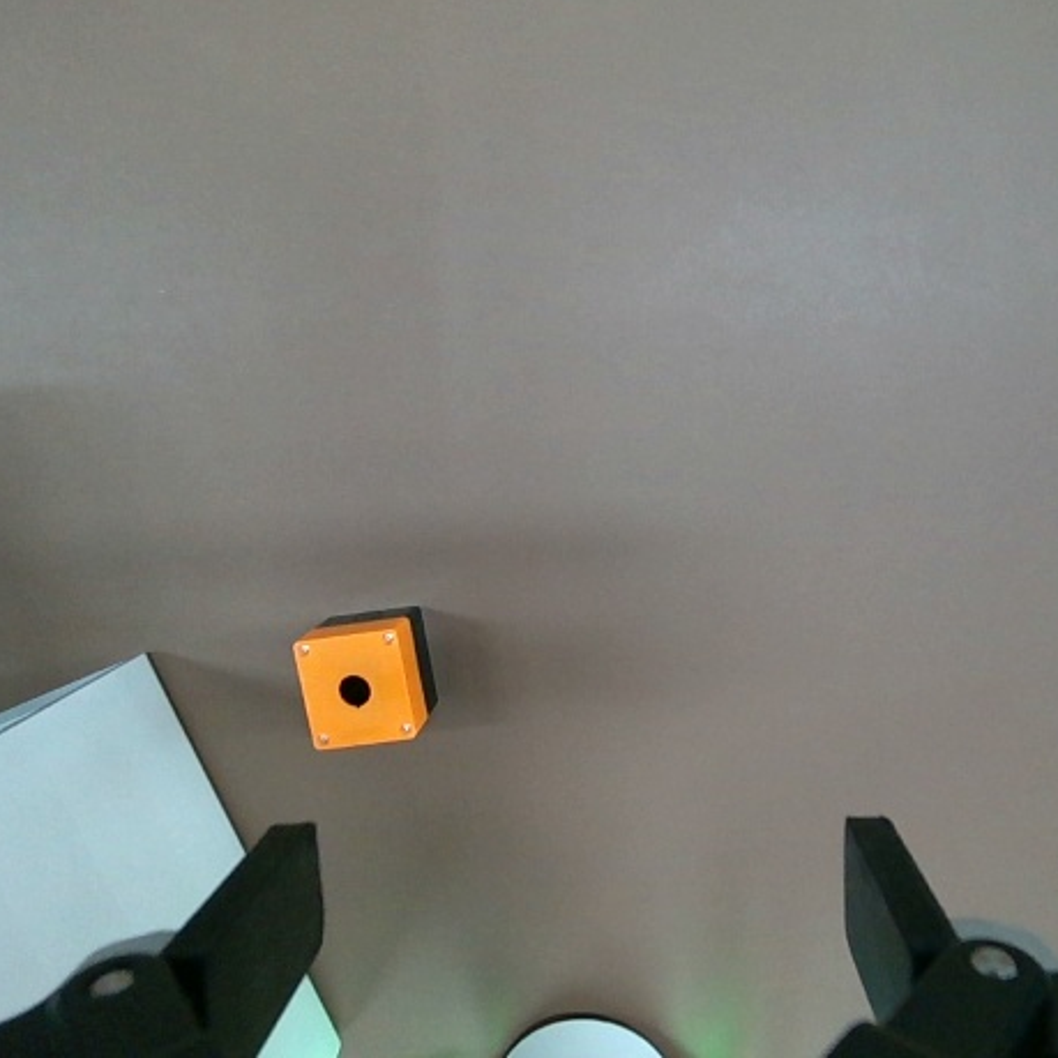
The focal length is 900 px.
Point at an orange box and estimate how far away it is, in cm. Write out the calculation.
Location: (367, 683)
Endpoints: (303, 689), (430, 668)
Size in pixels = √((430 - 303)² + (689 - 668)²) = 129 px
Physical size ≈ 8.5 cm
Distance = focal length × physical size / size in pixels = 900 × 8.5 / 129 = 59.3 cm
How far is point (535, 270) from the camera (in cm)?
60.5
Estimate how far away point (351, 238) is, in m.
0.605
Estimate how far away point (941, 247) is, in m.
0.594
